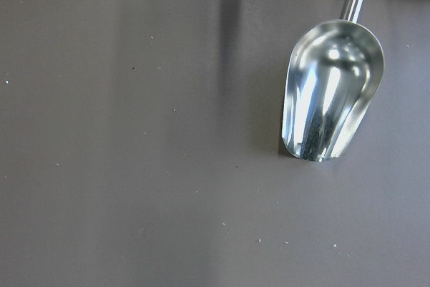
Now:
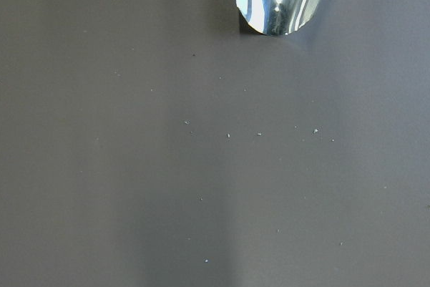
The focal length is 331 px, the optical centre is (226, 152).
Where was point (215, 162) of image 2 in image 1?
[245, 263]
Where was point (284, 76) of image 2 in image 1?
[312, 195]
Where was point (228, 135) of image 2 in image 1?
[259, 240]
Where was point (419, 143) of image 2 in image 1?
[420, 267]
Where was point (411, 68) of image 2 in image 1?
[416, 202]
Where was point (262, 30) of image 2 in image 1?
[297, 155]
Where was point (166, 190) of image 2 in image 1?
[198, 284]
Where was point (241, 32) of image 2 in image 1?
[279, 153]
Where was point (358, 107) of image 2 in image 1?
[372, 230]
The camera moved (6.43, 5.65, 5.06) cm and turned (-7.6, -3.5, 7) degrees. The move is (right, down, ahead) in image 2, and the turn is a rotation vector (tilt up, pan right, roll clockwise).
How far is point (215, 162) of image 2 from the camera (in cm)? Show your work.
Match in image 1: (245, 263)
Lens distortion: small
With the camera's turn undone = (245, 263) rotated by (7.6, 3.5, -7) degrees = (275, 212)
Shift in x = 275 - 215 = 60 px
Pixels from centre = 275 - 226 = 49 px
Depth = (focal length * move right - pixels from centre * move ahead) / shift = (331 * 6.43 - 49 * 5.06) / 60 = (2128.33 - 247.94) / 60 = 1880.39 / 60 = 31.3 cm
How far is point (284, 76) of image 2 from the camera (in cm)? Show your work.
Match in image 1: (312, 195)
Lens distortion: small
With the camera's turn undone = (312, 195) rotated by (7.6, 3.5, -7) degrees = (335, 139)
Shift in y = 139 - 76 = 63 px
Pixels from centre = 139 - 152 = -13 px
Depth = (focal length * move down - pixels from centre * move ahead) / shift = (331 * 5.65 - (-13) * 5.06) / 63 = (1870.15 - (-65.78)) / 63 = 1935.93 / 63 = 30.7 cm
